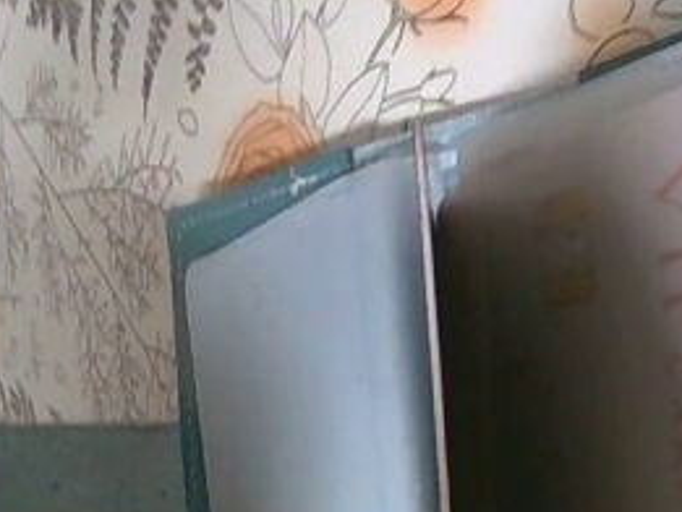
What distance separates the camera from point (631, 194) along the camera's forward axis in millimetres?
95

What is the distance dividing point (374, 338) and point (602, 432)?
44 mm

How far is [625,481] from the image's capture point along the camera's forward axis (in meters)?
0.095

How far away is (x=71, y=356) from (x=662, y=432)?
0.193 meters

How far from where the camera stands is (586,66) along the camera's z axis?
0.122m

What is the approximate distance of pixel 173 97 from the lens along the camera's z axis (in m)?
0.213

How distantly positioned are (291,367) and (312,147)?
3.8 cm

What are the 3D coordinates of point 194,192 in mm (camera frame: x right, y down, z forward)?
(-28, -12, 205)

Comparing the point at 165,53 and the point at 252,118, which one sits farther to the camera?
the point at 165,53

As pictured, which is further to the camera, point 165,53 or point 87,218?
point 87,218

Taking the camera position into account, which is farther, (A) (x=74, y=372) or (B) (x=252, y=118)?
(A) (x=74, y=372)

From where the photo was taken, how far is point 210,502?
177mm

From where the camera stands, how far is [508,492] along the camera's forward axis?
11.2cm

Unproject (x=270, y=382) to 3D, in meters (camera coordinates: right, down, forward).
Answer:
(-0.011, 0.020, 0.160)

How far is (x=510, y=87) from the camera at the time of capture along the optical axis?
0.435 feet

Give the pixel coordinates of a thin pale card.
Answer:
(435, 390)

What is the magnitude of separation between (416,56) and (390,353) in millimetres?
44

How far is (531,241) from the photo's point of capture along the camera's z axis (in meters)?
0.109
